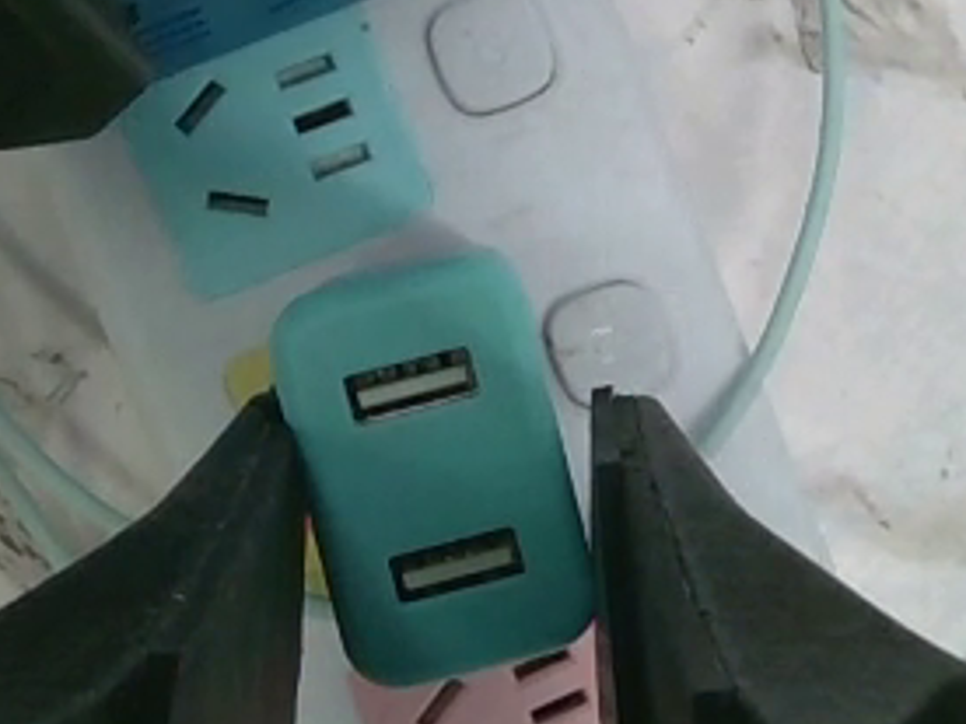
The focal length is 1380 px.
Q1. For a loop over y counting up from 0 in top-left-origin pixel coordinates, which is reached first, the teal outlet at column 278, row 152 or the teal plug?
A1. the teal outlet

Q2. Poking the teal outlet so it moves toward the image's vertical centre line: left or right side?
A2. left

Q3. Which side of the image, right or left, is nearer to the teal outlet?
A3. left

